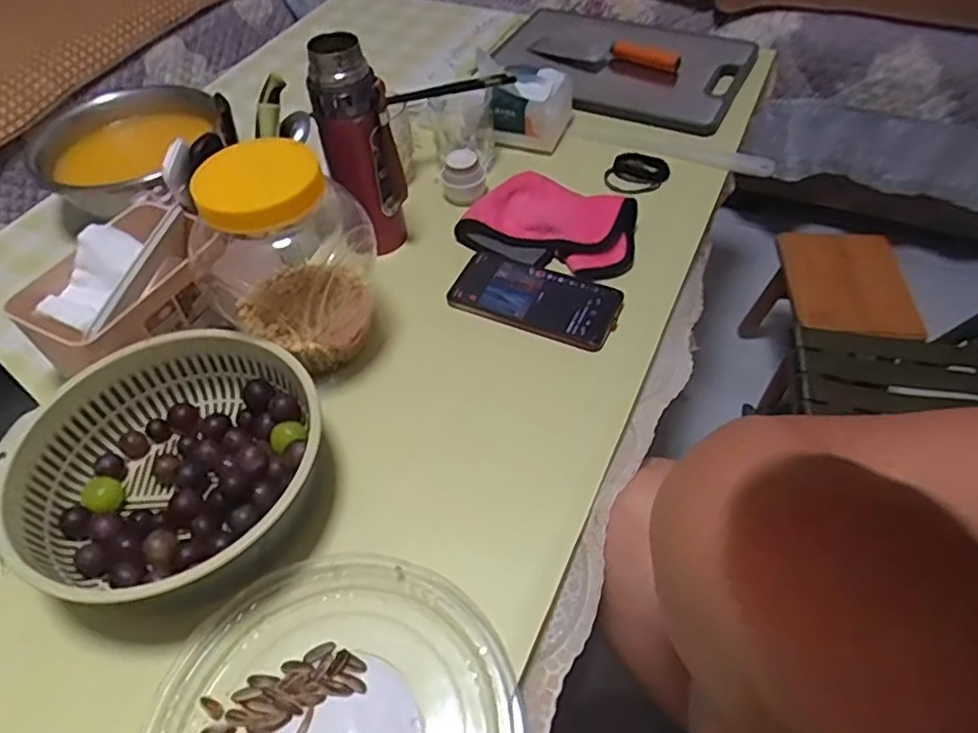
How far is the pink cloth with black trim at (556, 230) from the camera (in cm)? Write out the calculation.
Edge pixels: (461, 215), (633, 259)
Actual size parallel to the image plane ≈ 19.1 cm
Size in the image = √((633 − 461)² + (259 − 215)²) = 178 px
Focal length ≈ 650 px
Distance from the camera = focal length × actual size ÷ size in the image = 650 × 19.1 ÷ 178 = 69.7 cm
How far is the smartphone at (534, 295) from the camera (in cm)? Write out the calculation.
Edge pixels: (459, 275), (617, 324)
Actual size parallel to the image plane ≈ 16.4 cm
Size in the image = √((617 − 459)² + (324 − 275)²) = 165 px
Distance from the camera = focal length × actual size ÷ size in the image = 650 × 16.4 ÷ 165 = 64.6 cm
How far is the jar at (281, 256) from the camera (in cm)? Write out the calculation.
Edge pixels: (310, 148), (310, 374)
Actual size parallel to the image plane ≈ 19.2 cm
Size in the image = 374 − 148 = 226 px
Distance from the camera = focal length × actual size ÷ size in the image = 650 × 19.2 ÷ 226 = 55.2 cm
